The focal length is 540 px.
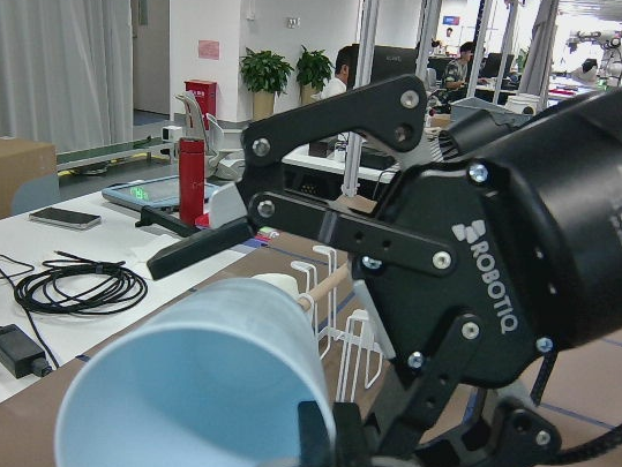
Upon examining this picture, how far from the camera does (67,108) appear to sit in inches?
161.22

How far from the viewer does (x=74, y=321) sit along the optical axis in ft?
2.994

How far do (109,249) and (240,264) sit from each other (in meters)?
0.378

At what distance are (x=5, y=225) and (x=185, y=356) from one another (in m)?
1.277

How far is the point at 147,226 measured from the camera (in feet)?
4.422

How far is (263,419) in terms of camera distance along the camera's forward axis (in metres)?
0.203

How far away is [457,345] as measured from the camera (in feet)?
0.575

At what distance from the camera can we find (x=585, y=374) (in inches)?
30.56

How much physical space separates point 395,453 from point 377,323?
46 millimetres

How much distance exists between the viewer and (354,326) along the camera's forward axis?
0.828m

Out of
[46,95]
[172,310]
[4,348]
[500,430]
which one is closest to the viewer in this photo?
[172,310]

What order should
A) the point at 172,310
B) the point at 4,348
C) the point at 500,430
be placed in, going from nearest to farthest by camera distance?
1. the point at 172,310
2. the point at 500,430
3. the point at 4,348

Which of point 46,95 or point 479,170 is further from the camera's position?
point 46,95

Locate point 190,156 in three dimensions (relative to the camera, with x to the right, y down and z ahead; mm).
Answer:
(-298, -192, 1324)

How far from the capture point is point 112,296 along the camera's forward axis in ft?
3.244

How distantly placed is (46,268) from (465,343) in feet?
3.561

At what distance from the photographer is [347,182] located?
146.1cm

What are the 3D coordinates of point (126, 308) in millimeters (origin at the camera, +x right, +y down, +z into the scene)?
(-338, 138, 969)

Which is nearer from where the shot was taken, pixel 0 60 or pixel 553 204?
pixel 553 204

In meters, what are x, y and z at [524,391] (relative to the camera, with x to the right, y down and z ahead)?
(0.078, 0.058, 0.198)

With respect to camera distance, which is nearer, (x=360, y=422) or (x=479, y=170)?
(x=360, y=422)

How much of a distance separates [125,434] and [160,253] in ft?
0.191

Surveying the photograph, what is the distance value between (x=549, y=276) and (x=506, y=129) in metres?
0.071
